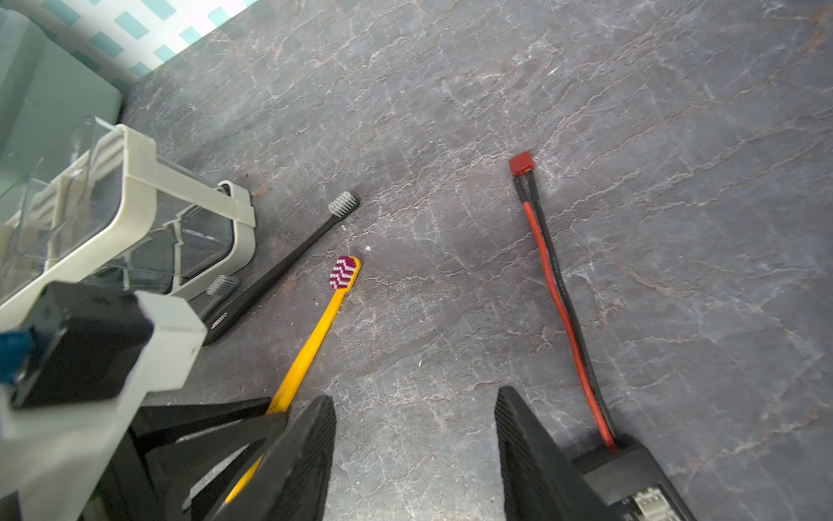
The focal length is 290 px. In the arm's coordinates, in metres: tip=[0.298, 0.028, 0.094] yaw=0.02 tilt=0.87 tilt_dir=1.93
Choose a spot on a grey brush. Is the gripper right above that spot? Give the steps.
Grey brush: pixel (224, 285)
Where the gripper would land: (465, 395)
Offset right in the image ≈ -0.203 m
Offset up in the image ≈ 0.075 m
Image right, in the arm's axes = (cos(yaw), sin(yaw)) = (cos(0.02), sin(0.02)) = (1.000, 0.020)
Image up, in the arm's axes = (-sin(yaw), cos(yaw)) = (-0.020, 1.000)
Move = offset right × image right + offset up × image up = -0.203 × (1.000, 0.020) + 0.075 × (-0.020, 1.000) = (-0.205, 0.071) m
New position = tip + move = (0.298, 0.028) + (-0.205, 0.071) = (0.093, 0.099) m
Length of the move = √((-0.205)² + 0.071²) = 0.217 m
Lined up (within 0.02 m)? 0.217 ≥ 0.02, so no
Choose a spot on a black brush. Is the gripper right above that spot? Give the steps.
Black brush: pixel (224, 317)
Where the gripper would land: (465, 395)
Offset right in the image ≈ -0.204 m
Offset up in the image ≈ 0.050 m
Image right, in the arm's axes = (cos(yaw), sin(yaw)) = (cos(0.02), sin(0.02)) = (1.000, 0.020)
Image up, in the arm's axes = (-sin(yaw), cos(yaw)) = (-0.020, 1.000)
Move = offset right × image right + offset up × image up = -0.204 × (1.000, 0.020) + 0.050 × (-0.020, 1.000) = (-0.205, 0.046) m
New position = tip + move = (0.298, 0.028) + (-0.205, 0.046) = (0.093, 0.074) m
Length of the move = √((-0.205)² + 0.046²) = 0.210 m
Lined up (within 0.02 m)? 0.210 ≥ 0.02, so no
